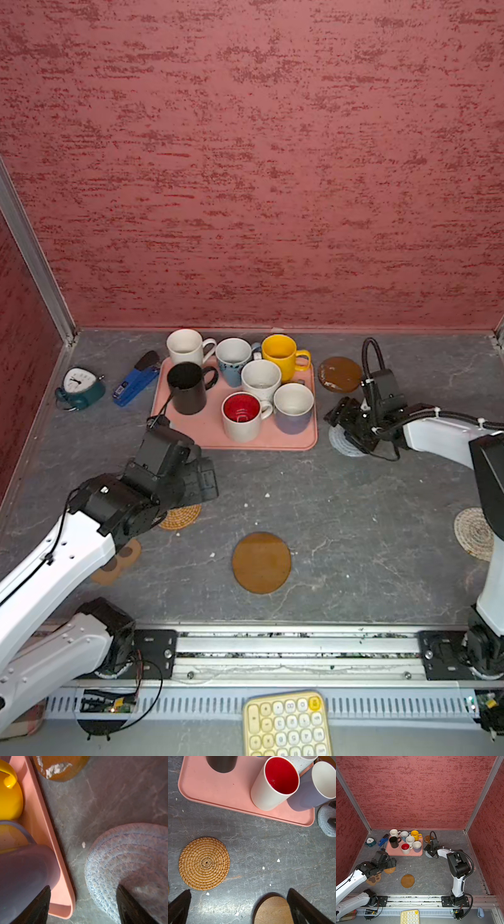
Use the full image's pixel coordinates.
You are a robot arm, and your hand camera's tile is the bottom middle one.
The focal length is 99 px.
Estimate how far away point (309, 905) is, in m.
0.070
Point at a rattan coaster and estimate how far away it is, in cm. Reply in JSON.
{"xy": [204, 863], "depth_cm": 21.9}
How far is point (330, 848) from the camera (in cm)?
32.0
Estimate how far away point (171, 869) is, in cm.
20.6
